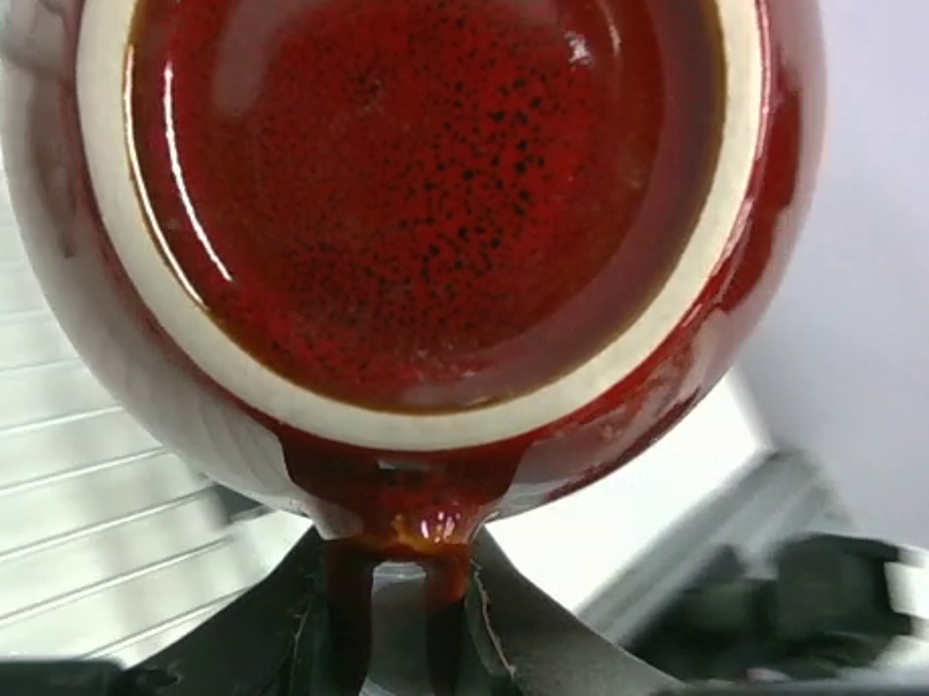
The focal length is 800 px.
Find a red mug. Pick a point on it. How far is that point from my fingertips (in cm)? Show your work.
Where the fingertips would meet: pixel (396, 527), depth ≈ 14.9 cm
Red mug: pixel (406, 222), depth ≈ 9.8 cm
Ahead = object depth - fingertip depth = 9.8 - 14.9 = -5.1 cm
Right of the fingertips ≈ 0.1 cm
Down from the fingertips ≈ -4.4 cm
Straight-line distance = sqrt(ahead^2 + right^2 + down^2) = sqrt((-5.1)^2 + 0.1^2 + (-4.4)^2) = 6.7 cm
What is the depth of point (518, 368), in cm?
10.0
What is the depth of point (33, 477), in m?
0.352
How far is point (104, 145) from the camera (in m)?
0.094
